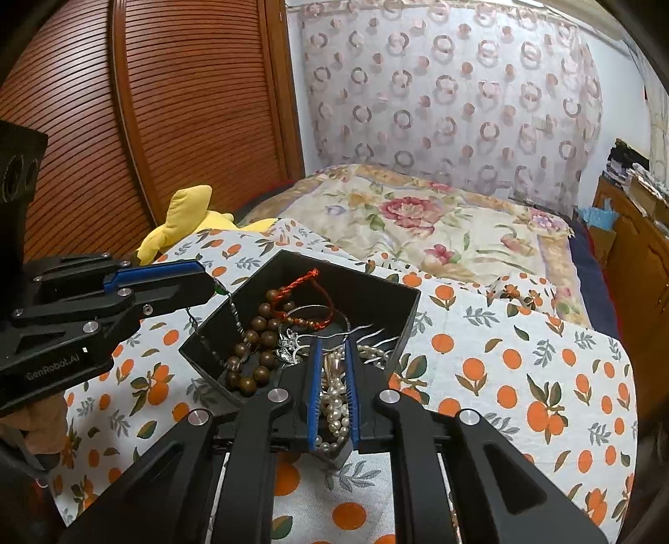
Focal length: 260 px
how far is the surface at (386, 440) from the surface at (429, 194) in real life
120 cm
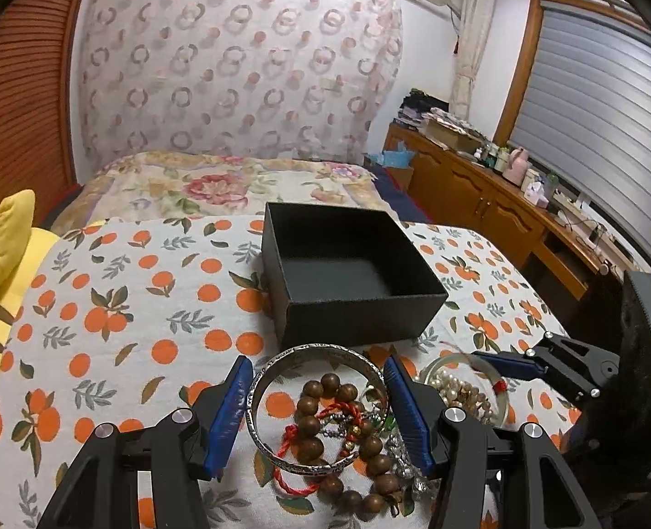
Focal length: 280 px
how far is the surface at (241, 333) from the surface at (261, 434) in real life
8 cm
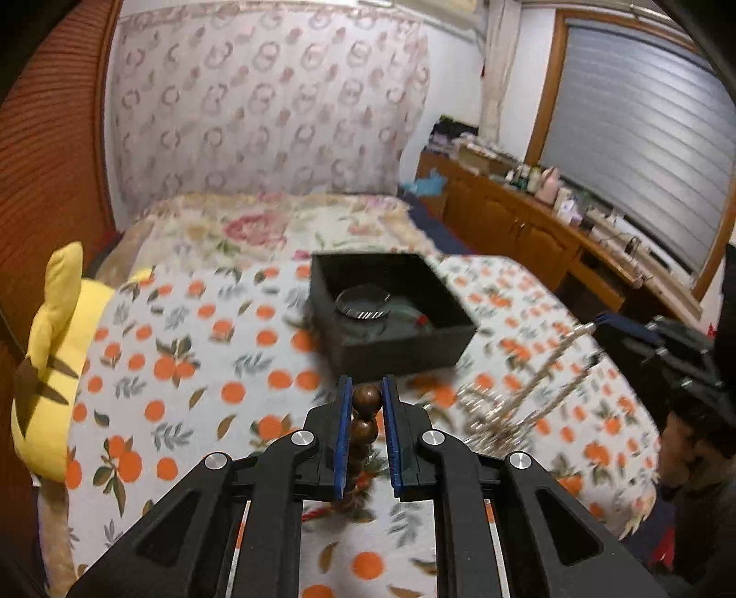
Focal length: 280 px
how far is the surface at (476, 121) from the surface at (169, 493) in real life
264 cm
